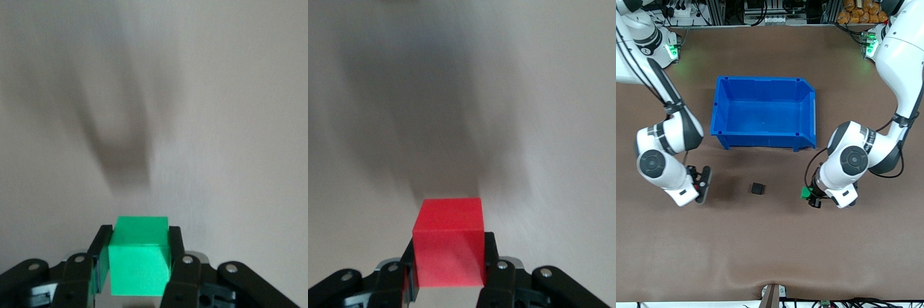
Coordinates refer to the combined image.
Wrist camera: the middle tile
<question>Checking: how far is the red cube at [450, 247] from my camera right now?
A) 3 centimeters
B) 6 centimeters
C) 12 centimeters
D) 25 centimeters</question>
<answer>C</answer>
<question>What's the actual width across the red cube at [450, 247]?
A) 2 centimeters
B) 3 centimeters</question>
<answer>B</answer>
